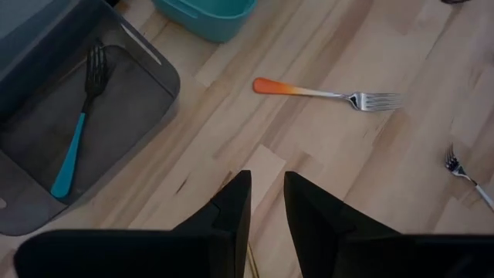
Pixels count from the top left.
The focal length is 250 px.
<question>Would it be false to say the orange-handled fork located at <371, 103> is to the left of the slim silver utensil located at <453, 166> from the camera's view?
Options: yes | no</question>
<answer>no</answer>
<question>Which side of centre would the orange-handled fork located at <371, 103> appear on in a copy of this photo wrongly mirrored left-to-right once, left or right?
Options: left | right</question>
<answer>left</answer>
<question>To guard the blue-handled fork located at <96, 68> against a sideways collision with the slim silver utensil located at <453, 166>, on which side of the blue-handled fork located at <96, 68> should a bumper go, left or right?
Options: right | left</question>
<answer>right</answer>
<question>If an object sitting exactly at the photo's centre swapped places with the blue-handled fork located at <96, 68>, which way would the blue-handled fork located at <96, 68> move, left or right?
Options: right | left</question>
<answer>right</answer>
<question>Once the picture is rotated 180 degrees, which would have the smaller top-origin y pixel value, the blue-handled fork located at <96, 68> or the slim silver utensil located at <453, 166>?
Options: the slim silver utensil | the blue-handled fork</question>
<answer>the slim silver utensil</answer>
